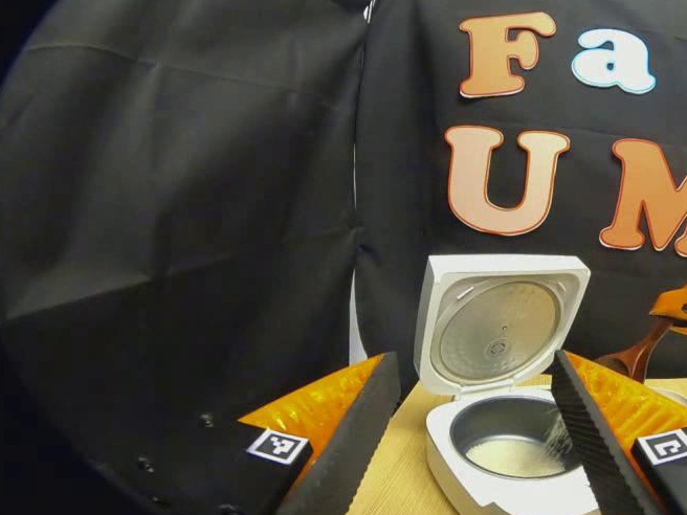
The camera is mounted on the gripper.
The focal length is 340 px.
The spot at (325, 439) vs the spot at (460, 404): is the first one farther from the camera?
No
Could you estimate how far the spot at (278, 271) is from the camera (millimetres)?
Estimated at 786 mm.
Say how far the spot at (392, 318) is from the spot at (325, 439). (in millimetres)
Estimated: 950 mm.
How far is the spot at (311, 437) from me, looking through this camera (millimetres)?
Around 94 mm.
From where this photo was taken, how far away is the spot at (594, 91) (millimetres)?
That's 561 mm.
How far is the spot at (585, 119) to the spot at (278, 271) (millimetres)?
Looks like 865 mm.
